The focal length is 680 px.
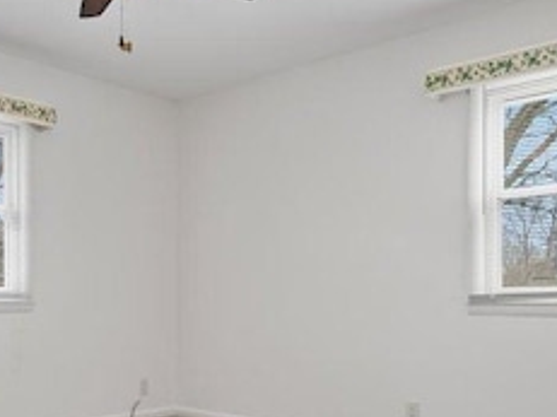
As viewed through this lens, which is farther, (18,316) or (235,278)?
(235,278)

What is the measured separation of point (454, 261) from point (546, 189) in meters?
0.59

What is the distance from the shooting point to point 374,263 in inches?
176

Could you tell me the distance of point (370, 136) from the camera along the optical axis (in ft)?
15.1

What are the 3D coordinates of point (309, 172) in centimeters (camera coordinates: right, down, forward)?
(18, -21, 485)

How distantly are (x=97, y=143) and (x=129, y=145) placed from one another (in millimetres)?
303

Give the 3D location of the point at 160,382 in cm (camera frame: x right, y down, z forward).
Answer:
(-95, 139, 524)

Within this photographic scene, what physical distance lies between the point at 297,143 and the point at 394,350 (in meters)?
1.58

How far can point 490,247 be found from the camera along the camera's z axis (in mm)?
4097

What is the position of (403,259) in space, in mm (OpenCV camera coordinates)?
(725, 335, 4343)

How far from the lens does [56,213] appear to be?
15.2 ft

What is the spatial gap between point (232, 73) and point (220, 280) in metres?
1.50

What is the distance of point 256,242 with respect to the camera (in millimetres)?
5056

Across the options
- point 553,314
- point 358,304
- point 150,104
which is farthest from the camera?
point 150,104

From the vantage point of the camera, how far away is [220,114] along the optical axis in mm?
5435

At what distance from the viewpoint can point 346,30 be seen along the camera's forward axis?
442 centimetres

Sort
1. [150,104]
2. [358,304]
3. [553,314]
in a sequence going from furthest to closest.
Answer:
[150,104] > [358,304] > [553,314]

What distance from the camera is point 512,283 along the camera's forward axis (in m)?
4.02

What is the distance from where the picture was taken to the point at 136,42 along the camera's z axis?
4373 millimetres

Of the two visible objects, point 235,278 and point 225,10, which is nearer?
point 225,10

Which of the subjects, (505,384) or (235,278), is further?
(235,278)

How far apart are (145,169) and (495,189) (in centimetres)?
256

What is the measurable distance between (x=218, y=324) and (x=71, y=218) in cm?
138
